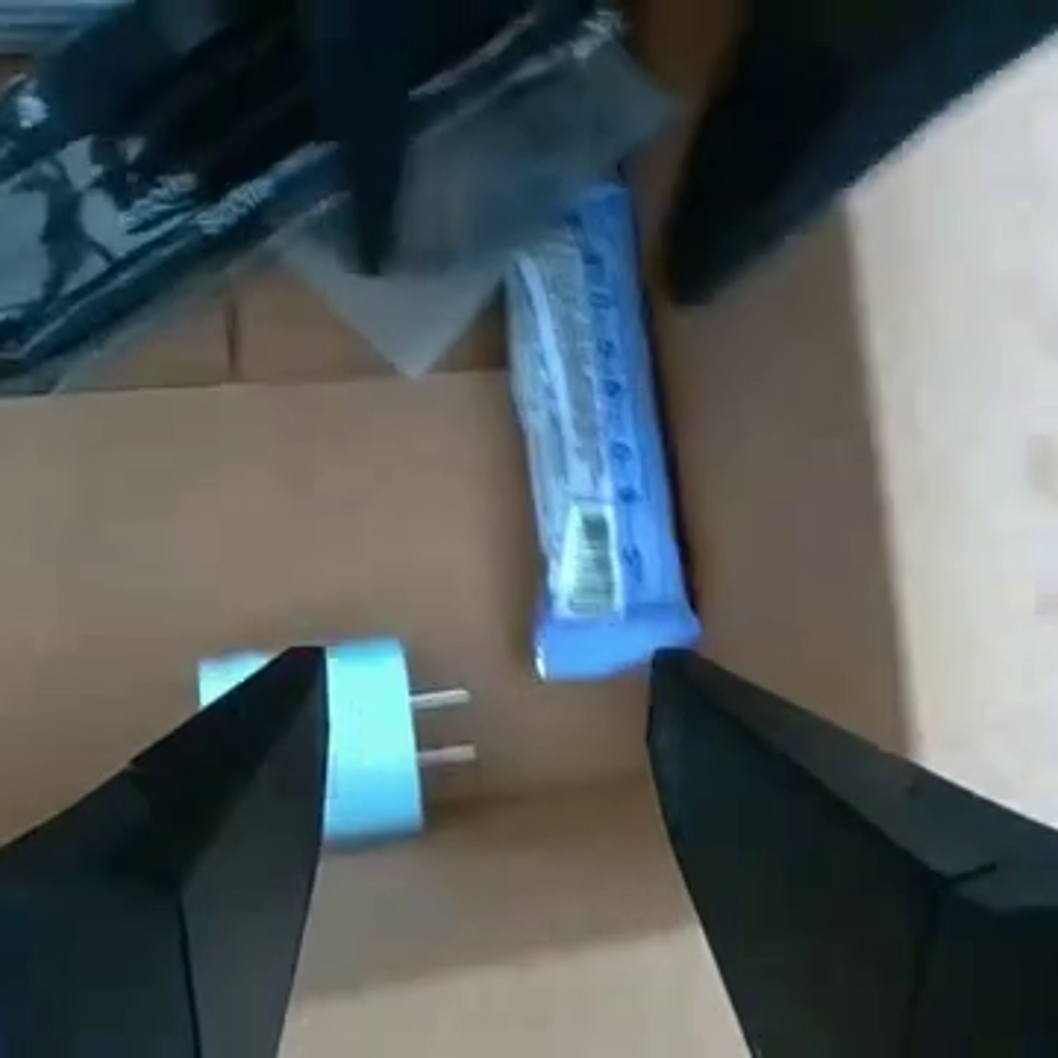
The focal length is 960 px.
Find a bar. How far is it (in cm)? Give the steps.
Pixel: (601, 442)
Edges: (554, 238), (621, 671)
Apparent size = √((621 − 554)² + (671 − 238)²) = 438 px
Actual size ≈ 10.4 cm
Depth = focal length × actual size ÷ apparent size = 960 × 10.4 ÷ 438 = 22.8 cm
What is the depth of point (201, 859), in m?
0.061
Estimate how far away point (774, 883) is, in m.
0.078
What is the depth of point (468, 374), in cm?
24.3
